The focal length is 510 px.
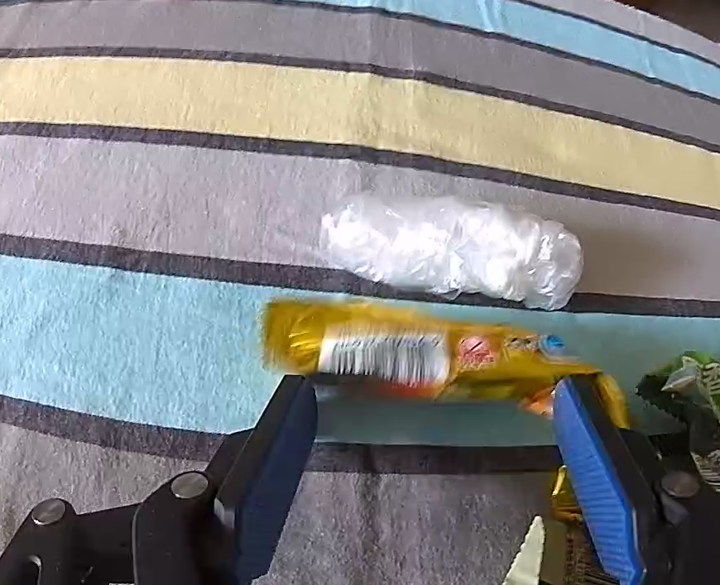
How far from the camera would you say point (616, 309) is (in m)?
0.16

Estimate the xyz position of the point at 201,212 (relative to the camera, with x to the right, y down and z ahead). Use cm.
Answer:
(-5.2, -2.5, 15.8)

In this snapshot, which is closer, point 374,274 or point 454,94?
point 374,274

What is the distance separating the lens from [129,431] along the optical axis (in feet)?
0.40

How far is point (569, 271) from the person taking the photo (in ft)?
0.46

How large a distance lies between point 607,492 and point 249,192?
0.14 m

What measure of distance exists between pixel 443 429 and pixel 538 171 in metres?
0.11

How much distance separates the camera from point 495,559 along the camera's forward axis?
0.12m

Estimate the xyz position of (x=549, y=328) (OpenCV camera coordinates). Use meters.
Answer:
(0.060, 0.012, 0.154)

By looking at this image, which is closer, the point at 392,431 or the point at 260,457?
the point at 260,457

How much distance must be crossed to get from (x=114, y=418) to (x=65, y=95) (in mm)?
137

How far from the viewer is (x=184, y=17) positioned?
0.21 meters

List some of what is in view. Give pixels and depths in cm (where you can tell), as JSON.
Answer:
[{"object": "crumpled clear plastic bag", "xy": [453, 256]}, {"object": "yellow snack wrapper", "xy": [412, 350], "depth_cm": 11.9}, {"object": "green snack bag", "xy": [718, 409], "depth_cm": 11.2}]

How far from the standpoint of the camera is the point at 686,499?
6.6 cm

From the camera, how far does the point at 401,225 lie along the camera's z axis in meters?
0.14

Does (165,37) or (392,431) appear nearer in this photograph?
(392,431)

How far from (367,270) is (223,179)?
0.202 ft

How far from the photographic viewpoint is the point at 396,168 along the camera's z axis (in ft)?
0.58
